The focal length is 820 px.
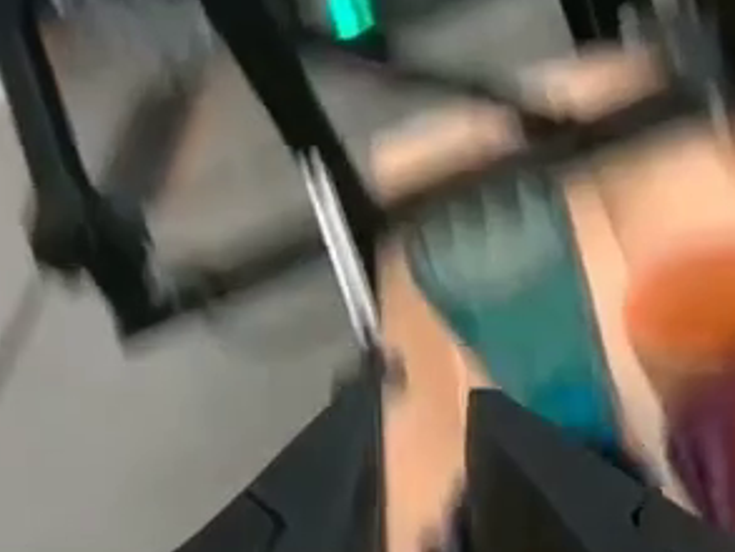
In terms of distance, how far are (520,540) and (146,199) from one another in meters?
3.466

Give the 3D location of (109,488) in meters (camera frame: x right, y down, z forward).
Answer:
(-0.675, 0.554, 2.109)

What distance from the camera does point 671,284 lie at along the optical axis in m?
0.406

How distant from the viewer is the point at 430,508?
1.684 feet

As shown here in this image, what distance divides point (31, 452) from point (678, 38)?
2232mm

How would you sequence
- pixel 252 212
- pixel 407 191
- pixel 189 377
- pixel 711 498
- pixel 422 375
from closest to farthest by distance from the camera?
pixel 711 498
pixel 422 375
pixel 407 191
pixel 189 377
pixel 252 212

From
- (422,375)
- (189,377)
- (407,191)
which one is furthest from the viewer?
(189,377)

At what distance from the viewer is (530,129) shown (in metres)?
0.716

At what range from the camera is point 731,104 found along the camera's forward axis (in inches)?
25.75

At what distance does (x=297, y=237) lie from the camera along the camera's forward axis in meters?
0.793

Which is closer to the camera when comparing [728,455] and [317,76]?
[728,455]

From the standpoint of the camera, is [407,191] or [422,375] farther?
[407,191]

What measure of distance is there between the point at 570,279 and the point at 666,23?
0.423 m

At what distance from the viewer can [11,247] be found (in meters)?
3.707

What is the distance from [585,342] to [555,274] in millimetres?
59

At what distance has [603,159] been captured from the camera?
0.698m

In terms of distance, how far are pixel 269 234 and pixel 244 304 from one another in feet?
0.251

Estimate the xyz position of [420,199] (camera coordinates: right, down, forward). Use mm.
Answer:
(48, -70, 754)

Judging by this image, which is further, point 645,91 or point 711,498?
point 645,91

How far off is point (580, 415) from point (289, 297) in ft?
1.232

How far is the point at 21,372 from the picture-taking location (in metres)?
2.798

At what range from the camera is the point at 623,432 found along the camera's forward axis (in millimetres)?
490

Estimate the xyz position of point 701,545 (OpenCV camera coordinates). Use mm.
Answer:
(27, 22, 65)
